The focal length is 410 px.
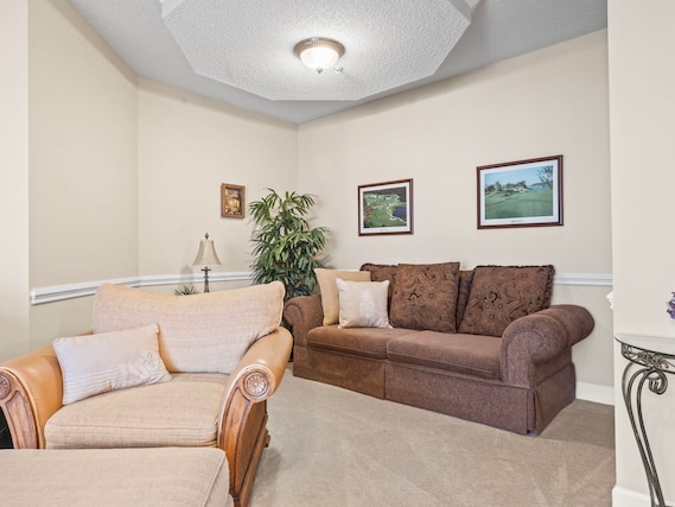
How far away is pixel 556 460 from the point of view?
2.17 m

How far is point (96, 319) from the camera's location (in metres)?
2.13

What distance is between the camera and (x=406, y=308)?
136 inches

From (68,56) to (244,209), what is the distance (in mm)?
2127

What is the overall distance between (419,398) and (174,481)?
2.06m

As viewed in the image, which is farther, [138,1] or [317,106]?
[317,106]

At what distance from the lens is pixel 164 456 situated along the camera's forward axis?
51.0 inches

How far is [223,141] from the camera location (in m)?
4.31

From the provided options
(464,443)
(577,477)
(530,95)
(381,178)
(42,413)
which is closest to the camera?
(42,413)

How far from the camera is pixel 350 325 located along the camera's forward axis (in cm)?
345

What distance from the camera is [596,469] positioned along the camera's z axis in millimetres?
2073

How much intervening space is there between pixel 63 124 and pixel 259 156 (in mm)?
2210

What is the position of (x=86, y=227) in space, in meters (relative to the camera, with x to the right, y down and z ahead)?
(-1.78, -0.18, 2.87)

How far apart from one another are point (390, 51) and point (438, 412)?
8.07 ft

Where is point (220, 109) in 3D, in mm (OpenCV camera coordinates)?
(-1226, -1497, 4285)

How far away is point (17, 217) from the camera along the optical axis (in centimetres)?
229

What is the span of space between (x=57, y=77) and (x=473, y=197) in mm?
3194

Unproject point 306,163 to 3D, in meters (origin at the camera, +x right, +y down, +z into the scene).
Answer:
(-0.37, -1.08, 4.97)

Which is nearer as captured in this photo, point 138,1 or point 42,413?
point 42,413

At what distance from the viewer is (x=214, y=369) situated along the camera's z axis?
211 cm

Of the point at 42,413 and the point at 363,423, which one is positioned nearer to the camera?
the point at 42,413

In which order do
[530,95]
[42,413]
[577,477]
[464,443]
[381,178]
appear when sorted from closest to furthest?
[42,413]
[577,477]
[464,443]
[530,95]
[381,178]

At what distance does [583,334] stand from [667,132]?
165 centimetres
